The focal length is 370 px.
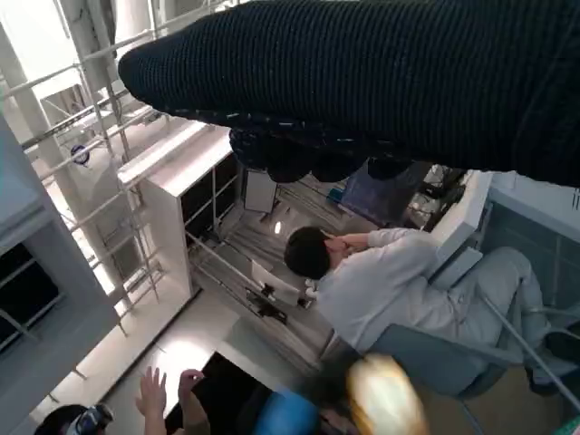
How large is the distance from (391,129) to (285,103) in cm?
2.0

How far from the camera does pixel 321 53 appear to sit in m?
0.062

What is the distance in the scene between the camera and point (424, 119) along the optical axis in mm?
60

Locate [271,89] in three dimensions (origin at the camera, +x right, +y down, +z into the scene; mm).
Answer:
(-3, -24, 68)

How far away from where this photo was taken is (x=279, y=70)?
0.066 meters

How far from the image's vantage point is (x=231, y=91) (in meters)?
0.072

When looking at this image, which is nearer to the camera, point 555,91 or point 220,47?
point 555,91

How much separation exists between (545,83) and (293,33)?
40 millimetres

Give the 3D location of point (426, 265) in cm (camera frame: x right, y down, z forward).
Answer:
(40.9, 14.5, 108.1)

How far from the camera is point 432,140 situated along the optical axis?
0.203 feet

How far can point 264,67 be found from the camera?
6.7 centimetres

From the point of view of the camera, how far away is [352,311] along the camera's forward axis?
1117 millimetres

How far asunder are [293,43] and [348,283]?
1095 mm

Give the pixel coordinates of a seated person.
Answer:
(399,286)

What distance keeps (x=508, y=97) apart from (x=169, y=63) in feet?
0.211

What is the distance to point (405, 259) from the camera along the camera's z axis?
1090mm
